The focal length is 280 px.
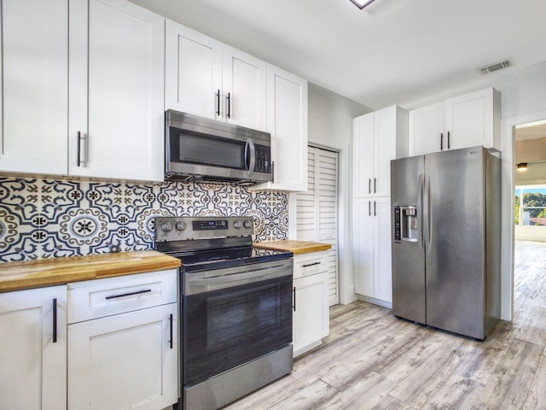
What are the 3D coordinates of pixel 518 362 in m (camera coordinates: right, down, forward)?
(1.92, 1.23, 2.17)

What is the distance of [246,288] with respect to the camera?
1.76 meters

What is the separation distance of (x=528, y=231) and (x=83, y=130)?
12.8 m

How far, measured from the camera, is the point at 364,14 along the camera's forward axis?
2.01m

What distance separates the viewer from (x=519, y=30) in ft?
7.16

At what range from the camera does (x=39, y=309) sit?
1.20 meters

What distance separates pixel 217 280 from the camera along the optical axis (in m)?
1.63

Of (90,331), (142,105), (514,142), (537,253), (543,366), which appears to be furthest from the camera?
(537,253)

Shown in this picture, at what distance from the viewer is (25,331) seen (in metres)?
1.18

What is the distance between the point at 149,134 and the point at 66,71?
19.5 inches

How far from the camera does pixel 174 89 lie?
1813mm

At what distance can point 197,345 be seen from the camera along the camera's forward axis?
62.0 inches

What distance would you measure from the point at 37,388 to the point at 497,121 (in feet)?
13.4

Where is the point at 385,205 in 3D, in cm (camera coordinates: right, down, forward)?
(132, 1, 328)

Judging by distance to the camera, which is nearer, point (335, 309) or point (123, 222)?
point (123, 222)

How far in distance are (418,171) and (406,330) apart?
1.59 meters

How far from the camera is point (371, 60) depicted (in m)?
2.62

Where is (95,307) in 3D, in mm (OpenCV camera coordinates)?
(-849, 489, 1334)

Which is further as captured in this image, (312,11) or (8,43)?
(312,11)

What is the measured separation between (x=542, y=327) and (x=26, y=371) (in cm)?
411

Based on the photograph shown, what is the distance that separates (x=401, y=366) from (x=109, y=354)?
200cm

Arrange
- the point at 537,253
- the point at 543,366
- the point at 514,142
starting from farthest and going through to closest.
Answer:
the point at 537,253
the point at 514,142
the point at 543,366

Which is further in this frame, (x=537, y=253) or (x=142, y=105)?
(x=537, y=253)
